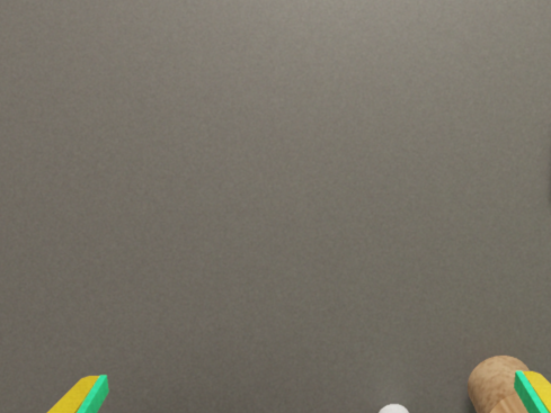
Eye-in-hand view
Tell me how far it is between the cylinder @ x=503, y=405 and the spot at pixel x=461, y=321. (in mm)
Just about 36 millimetres.
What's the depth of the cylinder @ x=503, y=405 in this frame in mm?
Maybe 205 millimetres.
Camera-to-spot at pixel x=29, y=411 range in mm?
I'd say 245 millimetres.
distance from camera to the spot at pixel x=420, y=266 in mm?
About 217 millimetres.
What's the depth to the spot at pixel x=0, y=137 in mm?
It's roughly 211 millimetres from the lens.
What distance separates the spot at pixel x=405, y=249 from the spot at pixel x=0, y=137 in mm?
The distance is about 160 millimetres.
